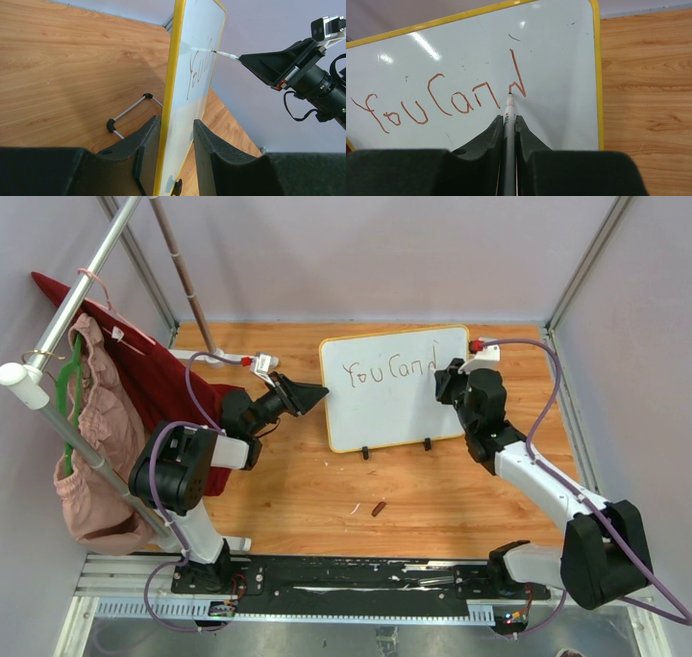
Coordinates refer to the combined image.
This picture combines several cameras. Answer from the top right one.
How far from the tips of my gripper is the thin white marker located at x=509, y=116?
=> roughly 0.008 m
